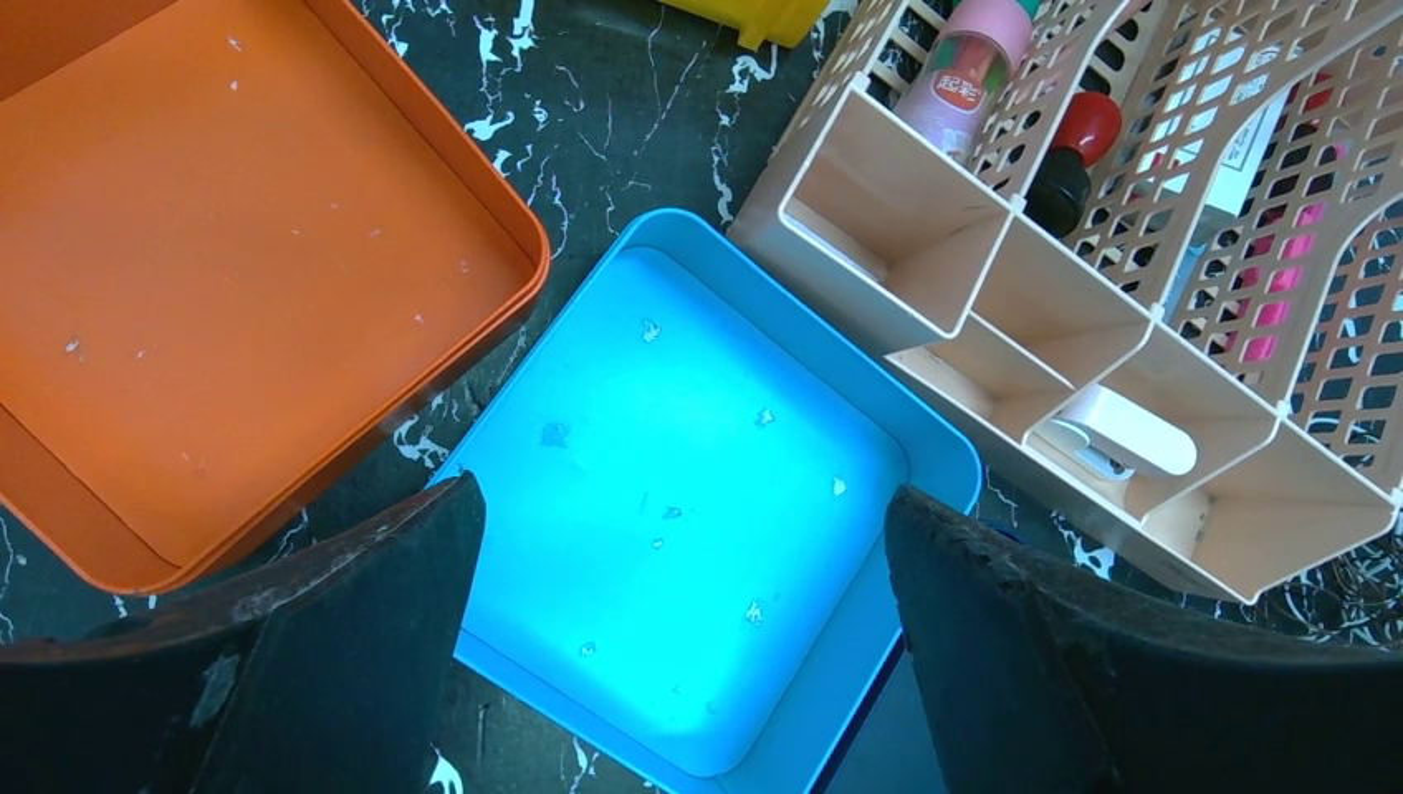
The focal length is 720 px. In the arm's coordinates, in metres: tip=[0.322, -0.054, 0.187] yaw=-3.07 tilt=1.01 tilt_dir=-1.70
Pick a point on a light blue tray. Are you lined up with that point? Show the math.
Light blue tray: at (694, 445)
Going straight down, the gripper lands at: (567, 482)
Gap right in the image: about 0.057 m
Gap up in the image: about 0.016 m
Image right, in the arm's axes = (cos(yaw), sin(yaw)) = (cos(-3.07), sin(-3.07)) = (-0.997, -0.072)
Image up, in the arm's axes = (-sin(yaw), cos(yaw)) = (0.072, -0.997)
Move = gap right * image right + gap up * image up = 0.057 * (-0.997, -0.072) + 0.016 * (0.072, -0.997) = (-0.056, -0.020) m
Target = tip + move = (0.322, -0.054) + (-0.056, -0.020) = (0.266, -0.074) m
Distance to move = sqrt((-0.056)^2 + (-0.020)^2) = 0.059 m
Lined up (within 0.02 m)? 0.059 >= 0.02, so no
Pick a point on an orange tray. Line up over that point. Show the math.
Orange tray: at (275, 248)
Going straight down, the gripper lands at: (567, 482)
Gap right in the image: about -0.119 m
Gap up in the image: about 0.093 m
Image right, in the arm's axes = (cos(yaw), sin(yaw)) = (cos(-3.07), sin(-3.07)) = (-0.997, -0.072)
Image up, in the arm's axes = (-sin(yaw), cos(yaw)) = (0.072, -0.997)
Move = gap right * image right + gap up * image up = -0.119 * (-0.997, -0.072) + 0.093 * (0.072, -0.997) = (0.125, -0.084) m
Target = tip + move = (0.322, -0.054) + (0.125, -0.084) = (0.447, -0.138) m
Distance to move = sqrt(0.125^2 + (-0.084)^2) = 0.151 m
Lined up before moving (within 0.02 m)? 0.151 >= 0.02, so no
